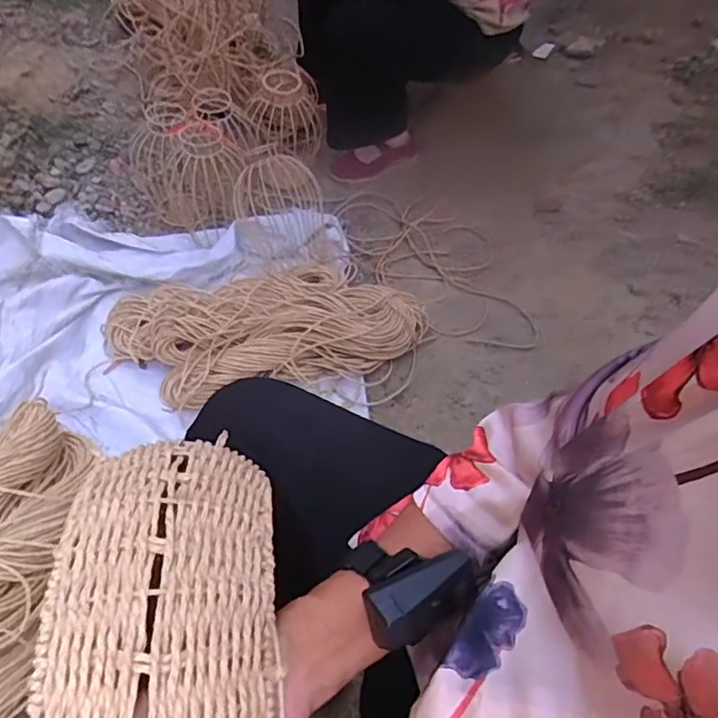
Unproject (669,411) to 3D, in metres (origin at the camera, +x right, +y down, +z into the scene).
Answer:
(0.142, 0.024, 0.265)

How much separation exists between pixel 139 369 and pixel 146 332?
7.3cm

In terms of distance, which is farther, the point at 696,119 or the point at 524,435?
the point at 696,119

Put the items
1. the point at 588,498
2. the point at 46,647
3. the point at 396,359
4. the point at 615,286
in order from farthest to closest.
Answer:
the point at 615,286 > the point at 396,359 > the point at 46,647 > the point at 588,498

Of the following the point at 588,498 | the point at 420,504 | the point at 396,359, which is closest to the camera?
the point at 588,498

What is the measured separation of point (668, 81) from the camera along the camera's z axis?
65.73 inches

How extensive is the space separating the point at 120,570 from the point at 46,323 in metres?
0.92

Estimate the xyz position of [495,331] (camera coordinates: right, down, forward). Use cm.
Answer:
(28.3, -5.8, 120.7)

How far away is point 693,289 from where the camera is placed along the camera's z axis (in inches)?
50.33

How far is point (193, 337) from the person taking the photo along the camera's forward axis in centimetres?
108.7

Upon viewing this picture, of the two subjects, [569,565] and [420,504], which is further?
[420,504]

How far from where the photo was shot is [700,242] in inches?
53.47

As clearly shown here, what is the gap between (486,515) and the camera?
0.38 m

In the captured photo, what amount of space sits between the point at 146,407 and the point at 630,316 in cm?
99.2

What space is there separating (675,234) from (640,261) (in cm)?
12.0

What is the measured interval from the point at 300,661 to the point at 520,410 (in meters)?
0.22

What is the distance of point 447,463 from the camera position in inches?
16.54

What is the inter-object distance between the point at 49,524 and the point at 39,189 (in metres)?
0.97

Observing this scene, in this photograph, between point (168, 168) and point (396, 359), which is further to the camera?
point (168, 168)

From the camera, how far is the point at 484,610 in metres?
0.34

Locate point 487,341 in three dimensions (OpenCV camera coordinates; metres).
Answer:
(0.264, -0.035, 1.193)

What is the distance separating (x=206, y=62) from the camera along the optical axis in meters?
1.58

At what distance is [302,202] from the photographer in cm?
147.2
